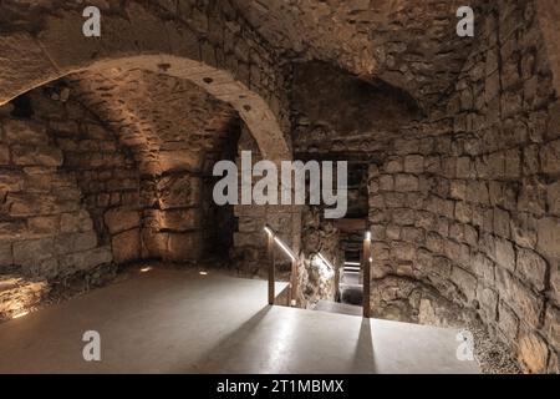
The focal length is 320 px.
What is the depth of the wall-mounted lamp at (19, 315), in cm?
271.0
